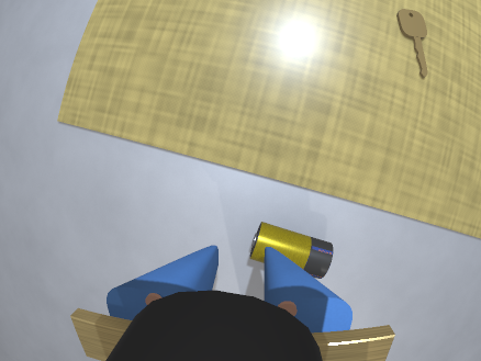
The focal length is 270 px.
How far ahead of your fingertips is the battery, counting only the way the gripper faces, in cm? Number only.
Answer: 2.0
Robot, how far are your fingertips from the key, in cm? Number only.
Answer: 20.6
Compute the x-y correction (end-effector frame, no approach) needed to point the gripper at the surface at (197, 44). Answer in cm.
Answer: left by 3.5, then up by 13.2
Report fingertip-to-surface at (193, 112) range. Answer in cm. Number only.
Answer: 10.1
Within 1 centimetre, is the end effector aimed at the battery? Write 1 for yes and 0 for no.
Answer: 0
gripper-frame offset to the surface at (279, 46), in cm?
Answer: right by 2.3, then up by 12.8, then forward by 5.1
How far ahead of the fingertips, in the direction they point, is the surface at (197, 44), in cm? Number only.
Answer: 5.1
